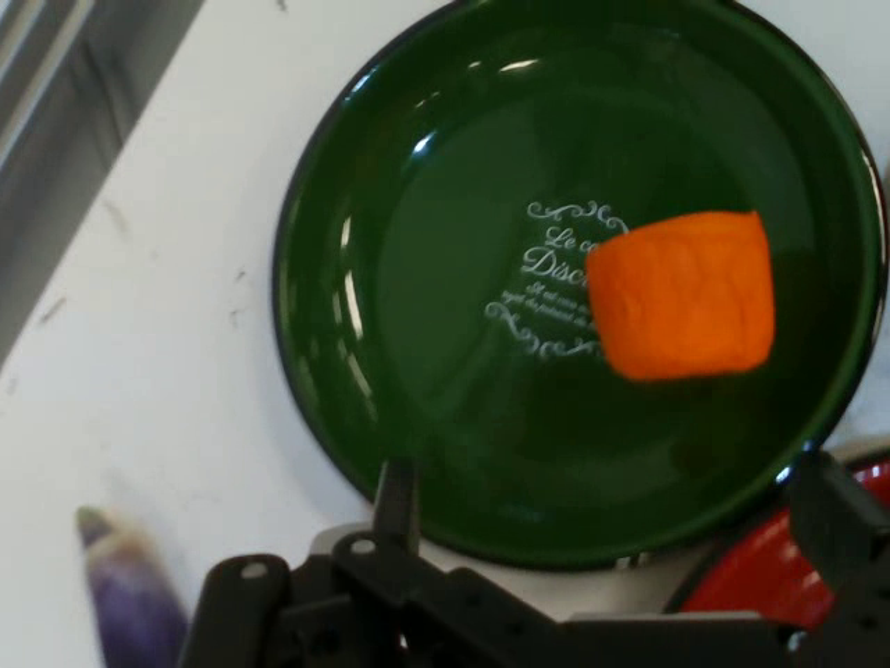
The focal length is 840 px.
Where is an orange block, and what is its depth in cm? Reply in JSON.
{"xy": [682, 285], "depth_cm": 26.6}
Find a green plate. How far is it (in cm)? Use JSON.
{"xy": [518, 132], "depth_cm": 35.2}
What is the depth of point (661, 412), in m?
0.317
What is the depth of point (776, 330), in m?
0.305
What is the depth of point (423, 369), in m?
0.347
